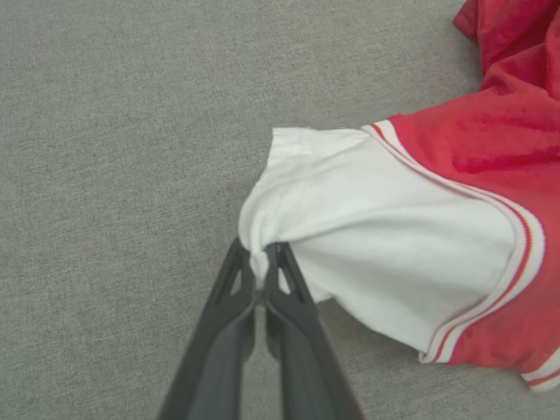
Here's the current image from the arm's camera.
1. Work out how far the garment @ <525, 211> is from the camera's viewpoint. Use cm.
15.4 cm
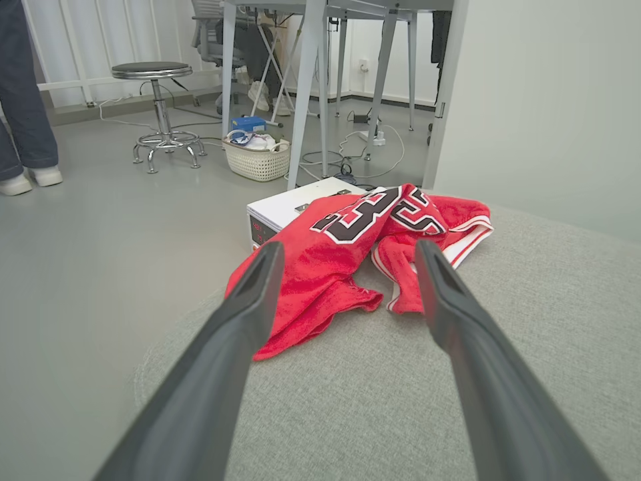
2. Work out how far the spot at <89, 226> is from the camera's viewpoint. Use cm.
119.0 cm
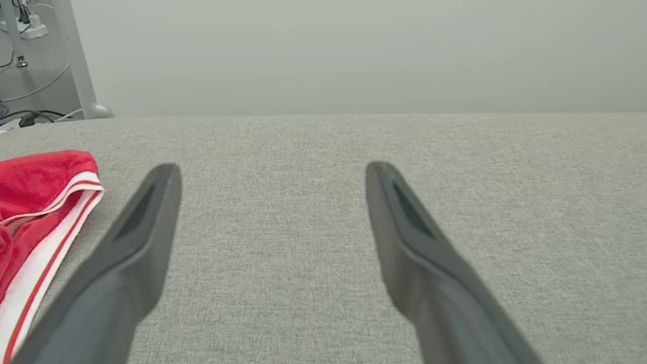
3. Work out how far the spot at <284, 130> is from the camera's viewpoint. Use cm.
43.7 cm
